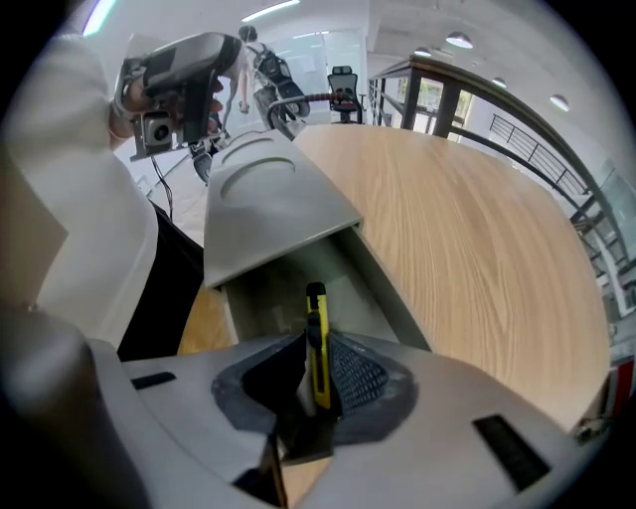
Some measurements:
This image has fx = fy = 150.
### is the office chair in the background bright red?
No, the office chair in the background is black.

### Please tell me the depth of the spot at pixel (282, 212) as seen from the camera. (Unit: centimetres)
12.0 cm

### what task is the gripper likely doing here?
It looks like it's putting a yellow and black utility knife into the open grey box or taking it out.

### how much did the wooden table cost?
Can't tell, nothing in the photo shows the table's price.

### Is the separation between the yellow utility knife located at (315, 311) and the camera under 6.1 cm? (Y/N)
N

